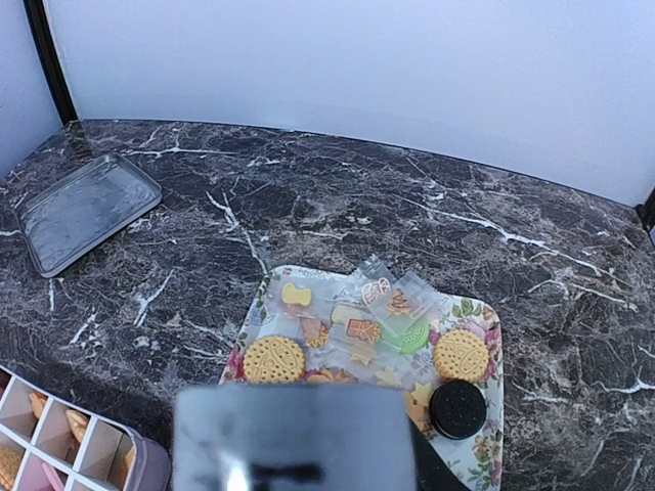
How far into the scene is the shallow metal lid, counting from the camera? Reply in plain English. The camera is 39.1 cm from the shallow metal lid.
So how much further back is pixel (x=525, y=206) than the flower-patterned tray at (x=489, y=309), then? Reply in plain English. That's about 12.4 cm.
